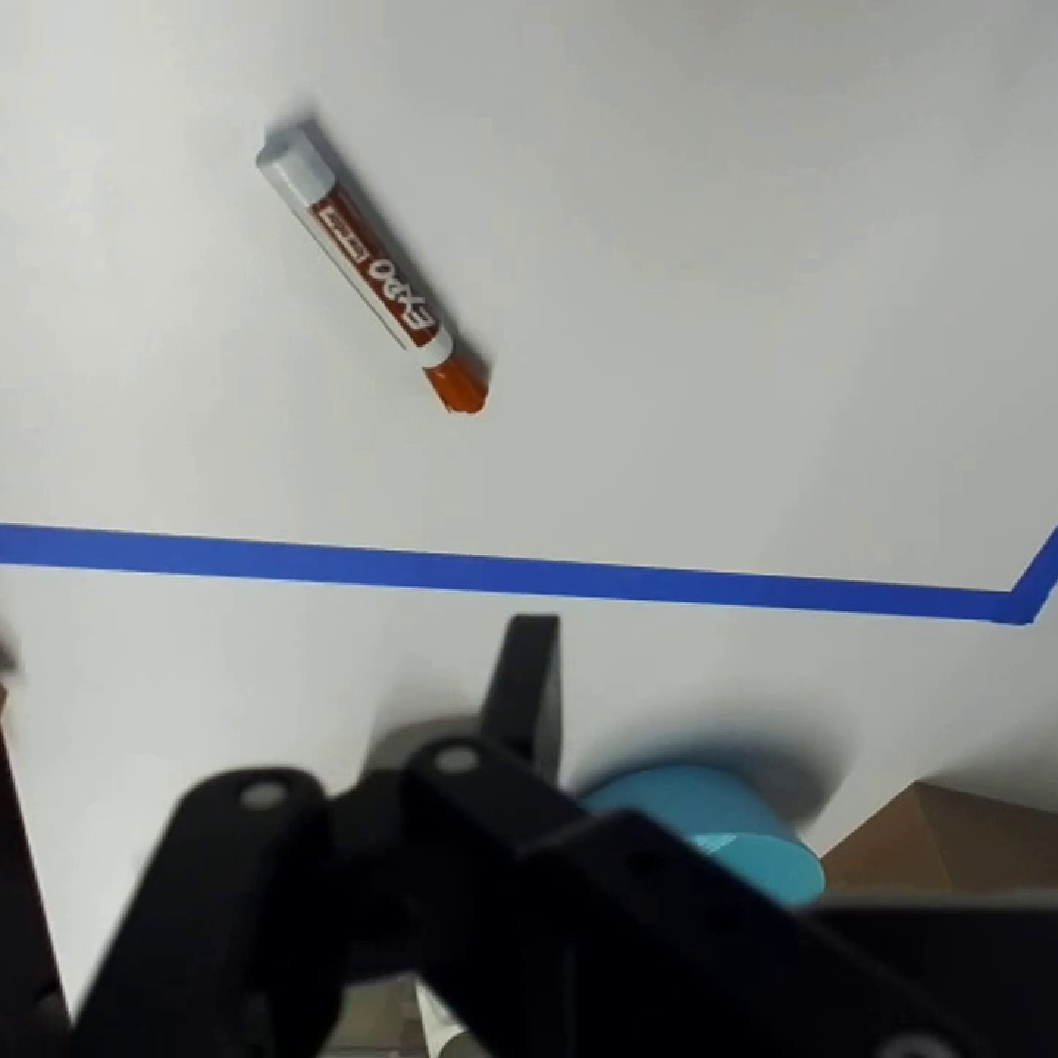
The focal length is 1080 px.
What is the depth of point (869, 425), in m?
0.485
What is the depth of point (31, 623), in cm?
48.0
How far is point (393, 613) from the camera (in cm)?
52.0
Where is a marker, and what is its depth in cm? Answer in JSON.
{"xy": [290, 163], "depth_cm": 34.7}
